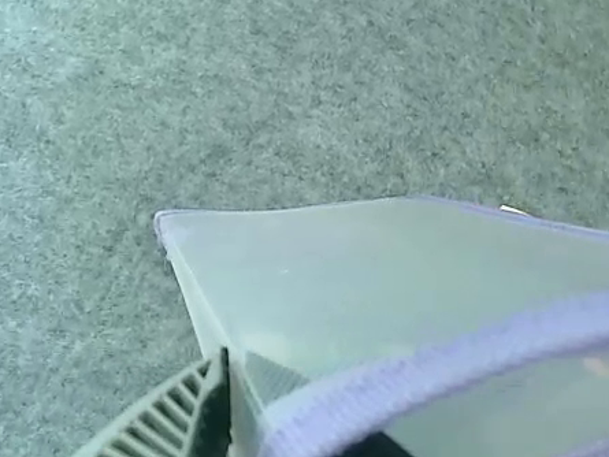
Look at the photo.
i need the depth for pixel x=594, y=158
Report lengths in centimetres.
37.7 cm
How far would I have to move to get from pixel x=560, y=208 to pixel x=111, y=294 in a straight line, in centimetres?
24.9 cm
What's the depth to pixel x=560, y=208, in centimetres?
35.7 cm
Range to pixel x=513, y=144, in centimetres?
36.2 cm
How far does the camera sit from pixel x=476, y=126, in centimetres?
35.9 cm
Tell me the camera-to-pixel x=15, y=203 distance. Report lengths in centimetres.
26.9 cm
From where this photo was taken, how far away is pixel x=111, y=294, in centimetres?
26.8 cm
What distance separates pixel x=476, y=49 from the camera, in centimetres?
37.8 cm
